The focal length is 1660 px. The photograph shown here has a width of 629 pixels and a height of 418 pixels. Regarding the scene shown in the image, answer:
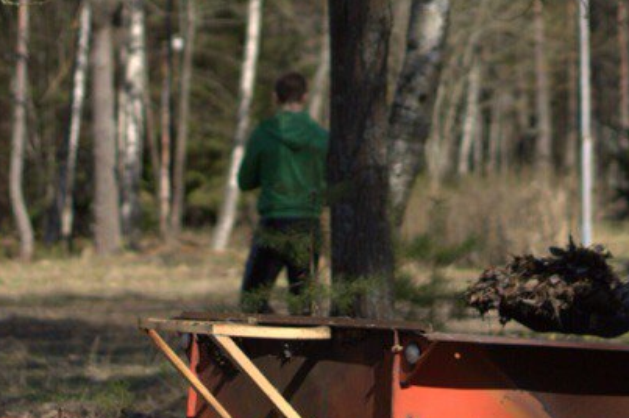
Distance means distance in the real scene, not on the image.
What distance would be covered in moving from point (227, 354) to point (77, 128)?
93.1 feet

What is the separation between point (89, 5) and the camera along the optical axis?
93.4 feet

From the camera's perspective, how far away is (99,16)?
27.8 meters

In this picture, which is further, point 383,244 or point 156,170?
point 156,170

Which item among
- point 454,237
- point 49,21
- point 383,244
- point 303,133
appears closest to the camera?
point 383,244

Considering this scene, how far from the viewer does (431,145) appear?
3657 cm

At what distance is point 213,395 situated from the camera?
18.3 feet

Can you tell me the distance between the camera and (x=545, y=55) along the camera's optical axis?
46.4 m

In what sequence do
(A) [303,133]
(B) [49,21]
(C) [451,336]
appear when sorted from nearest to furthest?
(C) [451,336] → (A) [303,133] → (B) [49,21]

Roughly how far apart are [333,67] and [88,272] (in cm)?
1596

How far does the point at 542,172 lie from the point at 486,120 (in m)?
42.9

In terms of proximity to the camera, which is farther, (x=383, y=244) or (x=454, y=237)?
(x=454, y=237)

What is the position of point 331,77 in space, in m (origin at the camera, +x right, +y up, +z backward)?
(0.08, 0.65, -8.18)

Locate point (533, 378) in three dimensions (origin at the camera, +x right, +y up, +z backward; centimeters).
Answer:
(70, -54, -535)

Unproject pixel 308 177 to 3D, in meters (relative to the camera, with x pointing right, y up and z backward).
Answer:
(-0.04, 0.19, -10.07)

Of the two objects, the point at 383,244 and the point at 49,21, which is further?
the point at 49,21

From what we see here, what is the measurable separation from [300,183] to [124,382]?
205 cm

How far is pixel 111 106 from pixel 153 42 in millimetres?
16015

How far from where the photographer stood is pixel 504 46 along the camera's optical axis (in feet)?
145

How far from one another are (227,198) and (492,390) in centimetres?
2691

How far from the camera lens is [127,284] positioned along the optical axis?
21241 mm

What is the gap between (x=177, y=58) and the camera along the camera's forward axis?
43.9 m

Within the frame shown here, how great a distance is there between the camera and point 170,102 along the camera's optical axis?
142 ft
